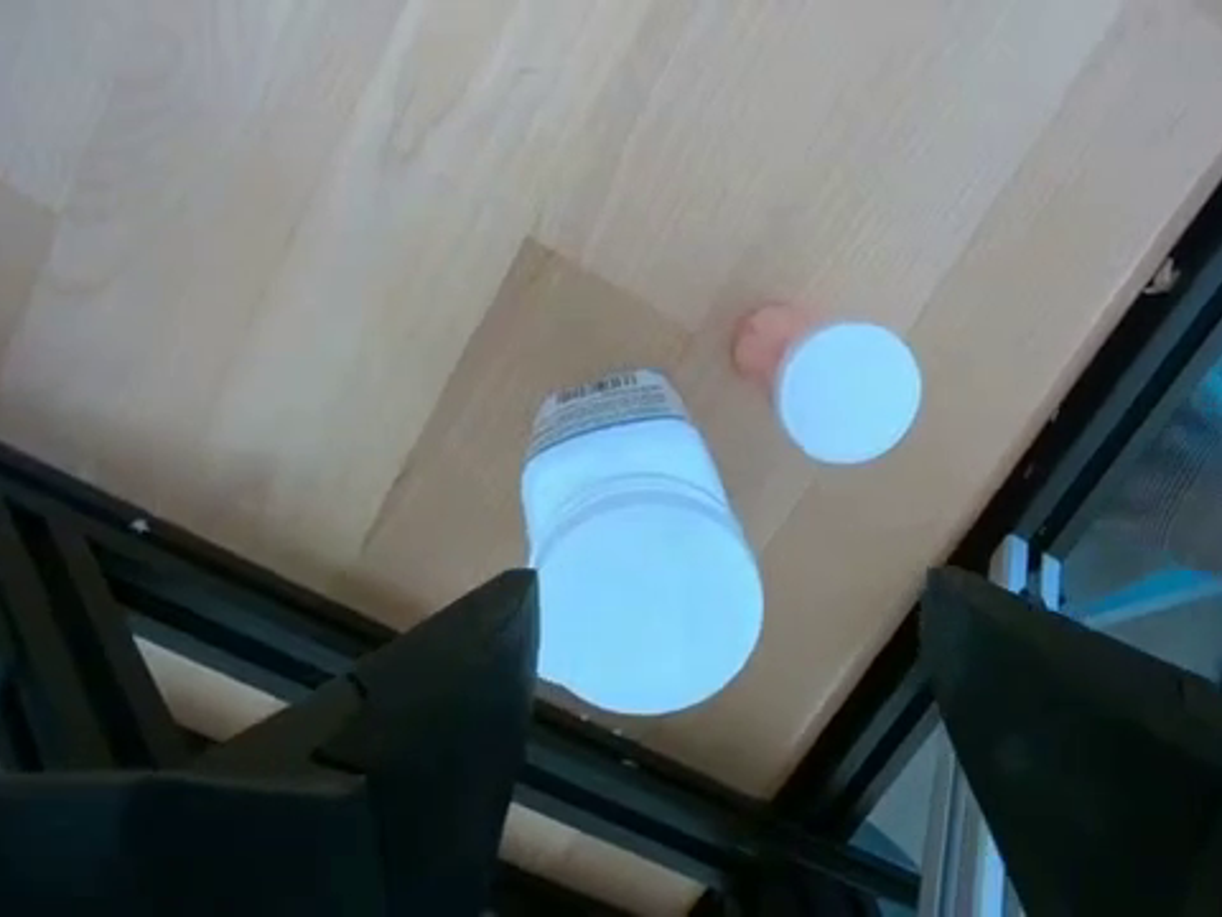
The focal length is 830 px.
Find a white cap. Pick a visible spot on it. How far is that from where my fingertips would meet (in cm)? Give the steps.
Where the fingertips would meet: at (726, 609), depth ≈ 11.0 cm
White cap: at (849, 385), depth ≈ 14.8 cm
Forward = object depth − fingertip depth = 14.8 − 11.0 = 3.8 cm
Right of the fingertips ≈ 2.6 cm
Down from the fingertips ≈ -3.3 cm
Distance = √(forward² + right² + down²) = √(3.8² + 2.6² + (-3.3)²) = 5.7 cm
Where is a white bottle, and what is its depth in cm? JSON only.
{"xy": [637, 548], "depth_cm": 13.1}
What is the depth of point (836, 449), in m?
0.151
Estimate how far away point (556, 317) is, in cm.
20.2
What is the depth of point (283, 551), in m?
0.215
